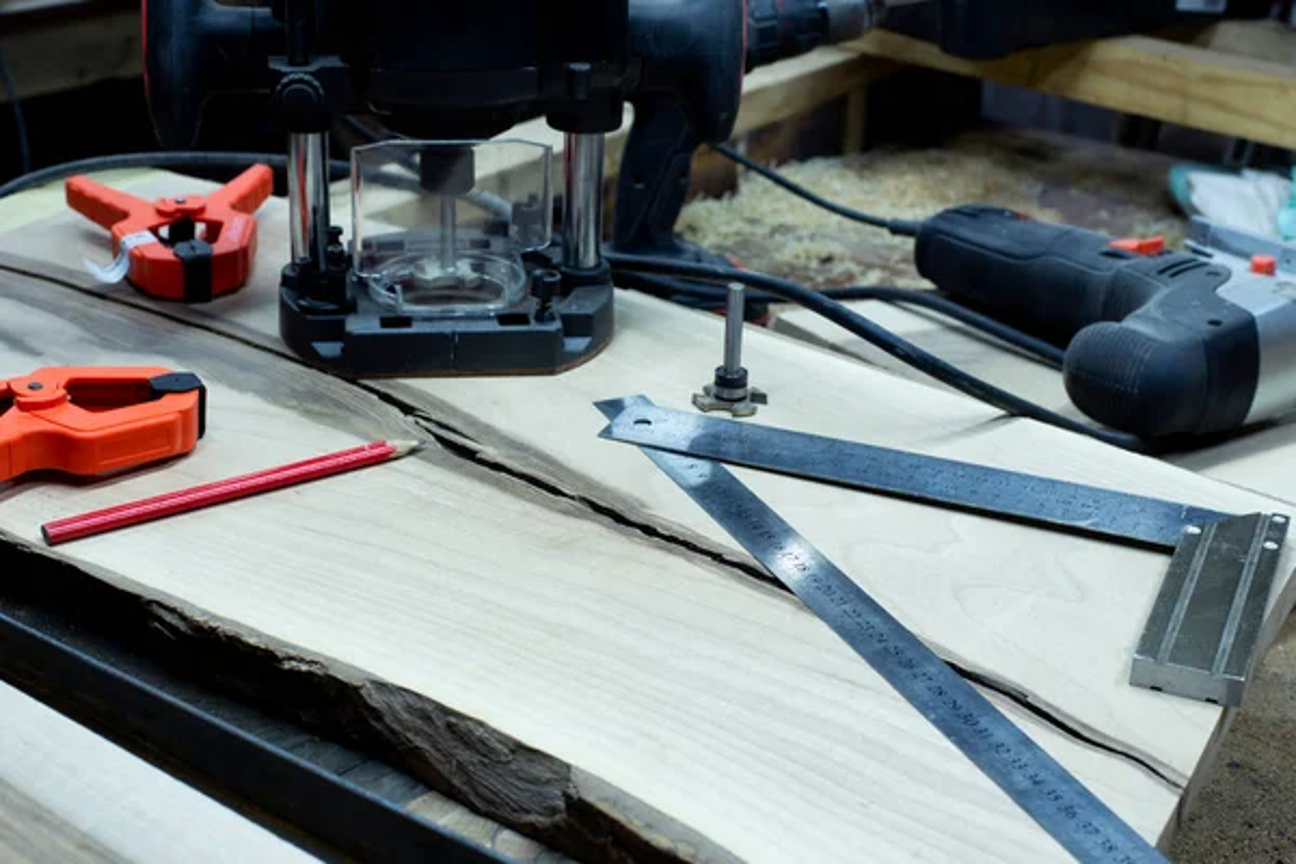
* **nearer to lens (the orange object in background at pixel (180,234) / the red pencil at pixel (223,489)):** The red pencil
* **the orange object in background at pixel (180,234) end-to-end length:** 9.5 cm
